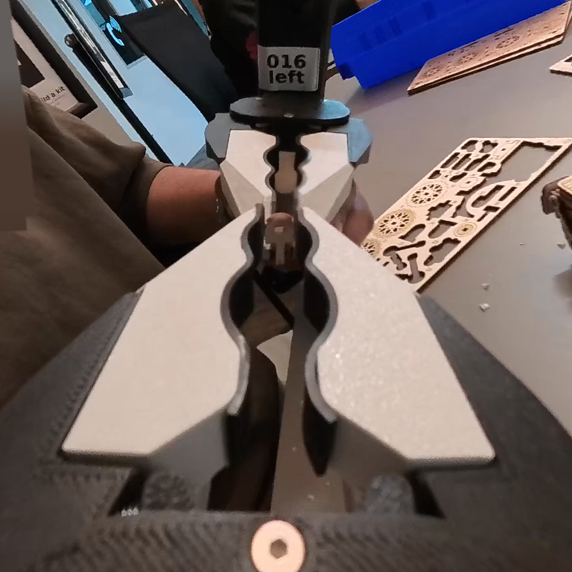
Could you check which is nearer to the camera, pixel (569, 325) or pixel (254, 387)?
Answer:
pixel (569, 325)
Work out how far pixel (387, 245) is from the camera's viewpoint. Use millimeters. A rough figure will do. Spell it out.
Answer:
three hundred fourteen millimetres
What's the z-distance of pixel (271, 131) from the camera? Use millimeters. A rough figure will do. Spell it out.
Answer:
two hundred forty-two millimetres
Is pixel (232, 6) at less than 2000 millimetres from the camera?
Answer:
yes
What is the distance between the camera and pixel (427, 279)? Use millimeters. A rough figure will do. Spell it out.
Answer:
two hundred sixty-six millimetres
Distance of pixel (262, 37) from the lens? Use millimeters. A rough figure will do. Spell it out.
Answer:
two hundred forty-six millimetres
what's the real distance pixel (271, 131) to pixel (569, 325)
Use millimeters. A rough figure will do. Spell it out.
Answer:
one hundred seventy-seven millimetres
